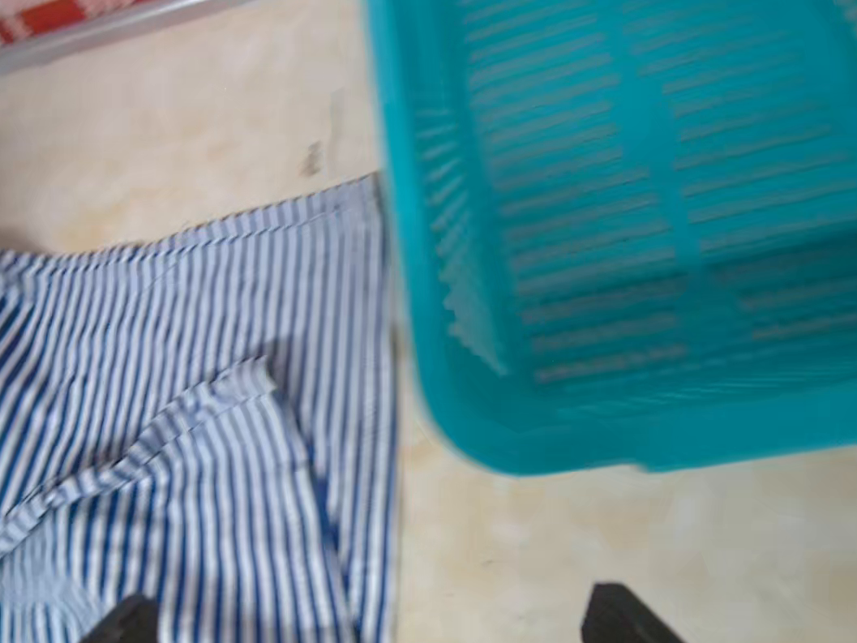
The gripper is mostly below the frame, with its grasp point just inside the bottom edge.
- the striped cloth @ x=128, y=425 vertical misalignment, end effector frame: down by 111 mm
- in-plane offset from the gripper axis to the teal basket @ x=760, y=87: right by 211 mm, then up by 67 mm
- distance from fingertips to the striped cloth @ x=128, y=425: 281 mm
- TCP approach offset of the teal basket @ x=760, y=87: 256 mm
